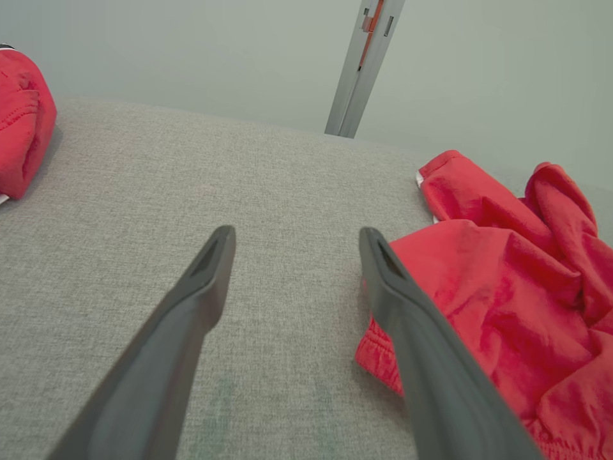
<question>what depth is the surface at (572,278) at
(in m)</question>
<answer>0.205</answer>
<question>what depth is the surface at (338,43) at
(in m)</question>
<answer>0.600</answer>
<question>what depth is the surface at (493,34) at
(in m)</question>
<answer>0.619</answer>
<question>what depth is the surface at (214,40) at
(in m)</question>
<answer>0.570</answer>
<question>what depth is the surface at (221,143) at
(in m)</question>
<answer>0.314</answer>
<question>what depth is the surface at (116,160) at
(in m)</question>
<answer>0.252</answer>
